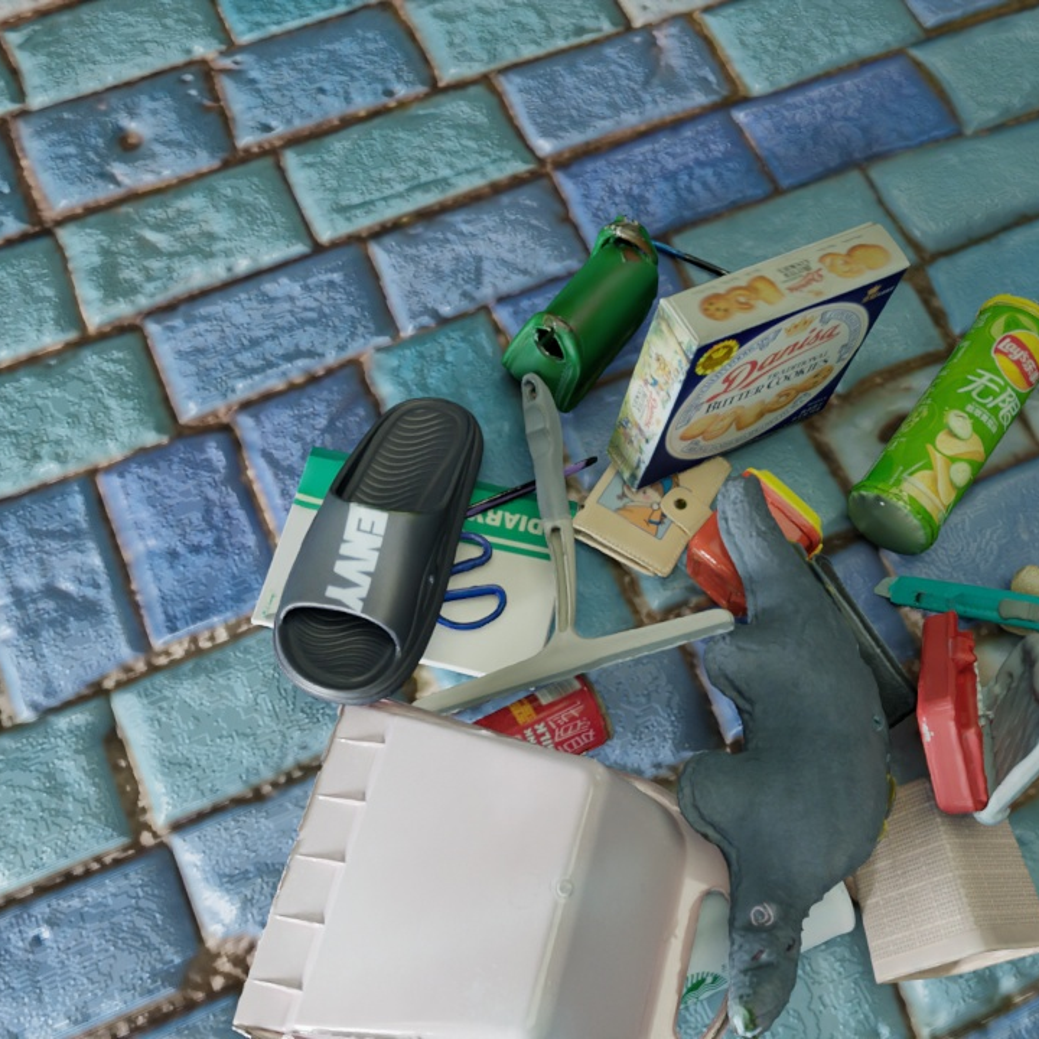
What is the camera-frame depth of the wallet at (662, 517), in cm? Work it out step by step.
Edges: (721, 457), (643, 574)
True size parallel to the image plane ≈ 10.5 cm
Size in pixels = sqrt((721 - 643)^2 + (574 - 457)^2) = 141 px
Focal length ≈ 1320 px
Depth = focal length * true size / size in pixels = 1320 * 10.5 / 141 = 98.3 cm
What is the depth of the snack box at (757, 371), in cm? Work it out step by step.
Edges: (626, 482), (892, 238)
True size parallel to the image plane ≈ 25.5 cm
Size in pixels = sqrt((892 - 626)^2 + (482 - 238)^2) = 361 px
Depth = focal length * true size / size in pixels = 1320 * 25.5 / 361 = 93.2 cm
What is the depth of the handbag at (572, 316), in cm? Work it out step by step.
Edges: (641, 224), (516, 380)
True size parallel to the image plane ≈ 15.0 cm
Size in pixels = sqrt((641 - 516)^2 + (380 - 224)^2) = 200 px
Depth = focal length * true size / size in pixels = 1320 * 15.0 / 200 = 99.0 cm
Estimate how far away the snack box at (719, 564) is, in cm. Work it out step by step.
Edges: (797, 494), (705, 593)
True size parallel to the image plane ≈ 9.6 cm
Size in pixels = sqrt((797 - 705)^2 + (593 - 494)^2) = 135 px
Depth = focal length * true size / size in pixels = 1320 * 9.6 / 135 = 93.9 cm
